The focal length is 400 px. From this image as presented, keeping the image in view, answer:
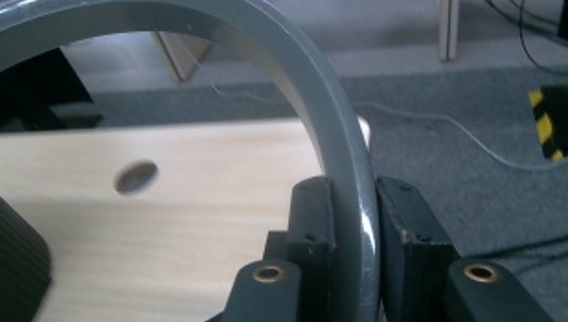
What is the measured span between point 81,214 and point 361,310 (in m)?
0.416

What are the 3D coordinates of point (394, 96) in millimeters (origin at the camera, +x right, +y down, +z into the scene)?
(408, -236, 1460)

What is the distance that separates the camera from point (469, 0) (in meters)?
1.841

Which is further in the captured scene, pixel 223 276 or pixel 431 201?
pixel 431 201

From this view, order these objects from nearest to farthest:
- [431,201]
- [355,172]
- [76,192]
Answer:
1. [355,172]
2. [76,192]
3. [431,201]

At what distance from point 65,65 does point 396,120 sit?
1.281 meters

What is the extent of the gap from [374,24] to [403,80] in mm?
484

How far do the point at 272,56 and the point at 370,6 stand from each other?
2.082 m

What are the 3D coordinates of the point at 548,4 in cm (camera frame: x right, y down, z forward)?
(111.9, -66.2, 163.4)

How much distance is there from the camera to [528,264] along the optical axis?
2.942 ft

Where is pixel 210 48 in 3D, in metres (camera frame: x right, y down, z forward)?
(-0.366, -0.564, 2.083)

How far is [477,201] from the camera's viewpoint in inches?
41.47

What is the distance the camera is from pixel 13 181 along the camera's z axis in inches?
19.89

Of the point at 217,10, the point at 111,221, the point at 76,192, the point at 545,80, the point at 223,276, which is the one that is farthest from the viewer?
the point at 545,80

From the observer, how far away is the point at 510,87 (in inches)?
53.27

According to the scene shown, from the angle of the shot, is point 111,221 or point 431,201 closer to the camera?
point 111,221

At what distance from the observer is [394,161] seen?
1230mm

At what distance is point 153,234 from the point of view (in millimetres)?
382

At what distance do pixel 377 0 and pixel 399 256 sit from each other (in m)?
2.186

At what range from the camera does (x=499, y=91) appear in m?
1.351

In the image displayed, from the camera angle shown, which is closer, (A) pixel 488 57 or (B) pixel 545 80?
(B) pixel 545 80

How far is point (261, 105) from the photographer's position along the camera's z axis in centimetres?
160.3

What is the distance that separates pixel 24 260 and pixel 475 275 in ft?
1.256
